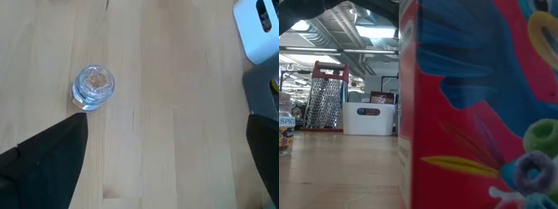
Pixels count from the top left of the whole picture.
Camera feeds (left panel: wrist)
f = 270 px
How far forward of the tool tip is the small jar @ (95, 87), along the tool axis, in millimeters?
157
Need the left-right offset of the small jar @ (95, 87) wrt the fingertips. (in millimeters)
left 61
